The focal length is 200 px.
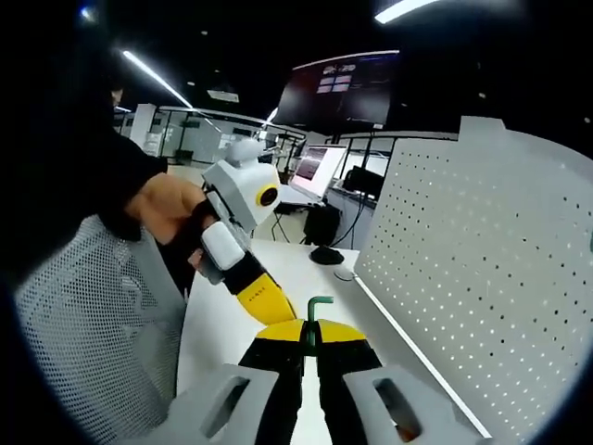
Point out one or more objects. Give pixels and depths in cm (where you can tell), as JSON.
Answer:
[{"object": "black mouse", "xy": [325, 255], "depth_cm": 55.6}, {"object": "pegboard", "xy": [463, 251], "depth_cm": 22.9}, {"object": "hook", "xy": [310, 310]}]

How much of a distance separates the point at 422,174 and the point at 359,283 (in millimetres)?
301

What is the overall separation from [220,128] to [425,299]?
6073 mm

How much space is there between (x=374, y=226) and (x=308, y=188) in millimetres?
427

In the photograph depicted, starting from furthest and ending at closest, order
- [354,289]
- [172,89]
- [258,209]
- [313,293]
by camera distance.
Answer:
[172,89] > [354,289] > [313,293] > [258,209]

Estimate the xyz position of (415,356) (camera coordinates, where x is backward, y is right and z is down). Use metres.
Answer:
(-0.253, 0.192, 0.229)

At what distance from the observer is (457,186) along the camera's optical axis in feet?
0.823

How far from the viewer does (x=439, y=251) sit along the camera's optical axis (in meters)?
0.275

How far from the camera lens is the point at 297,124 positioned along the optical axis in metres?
0.775

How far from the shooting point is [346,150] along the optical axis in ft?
2.242

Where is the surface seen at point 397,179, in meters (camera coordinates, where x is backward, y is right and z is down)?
(-0.394, 0.201, -0.107)

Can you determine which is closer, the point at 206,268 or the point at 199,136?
the point at 206,268

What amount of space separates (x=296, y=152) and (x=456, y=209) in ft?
13.689

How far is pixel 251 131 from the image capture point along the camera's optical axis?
17.150 ft

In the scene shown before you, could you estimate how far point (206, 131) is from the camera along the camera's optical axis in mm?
4594

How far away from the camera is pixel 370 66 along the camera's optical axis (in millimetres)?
500

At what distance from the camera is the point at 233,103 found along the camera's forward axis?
4372mm

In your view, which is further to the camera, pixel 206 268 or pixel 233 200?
pixel 233 200
